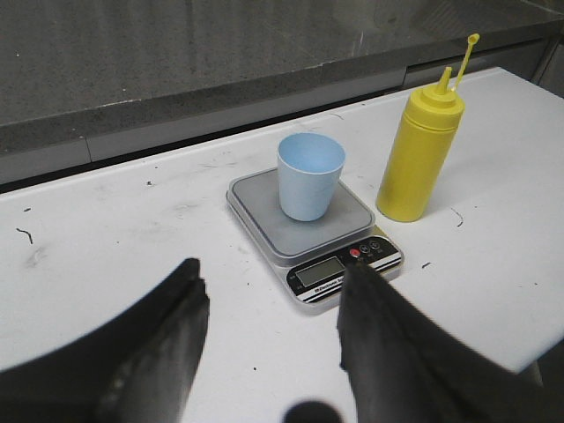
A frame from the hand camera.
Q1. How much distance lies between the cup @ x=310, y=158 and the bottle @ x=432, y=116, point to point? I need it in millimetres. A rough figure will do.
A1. 141 millimeters

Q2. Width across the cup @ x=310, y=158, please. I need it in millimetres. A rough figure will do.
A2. 66 millimeters

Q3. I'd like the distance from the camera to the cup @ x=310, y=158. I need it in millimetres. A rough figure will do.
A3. 509 millimeters

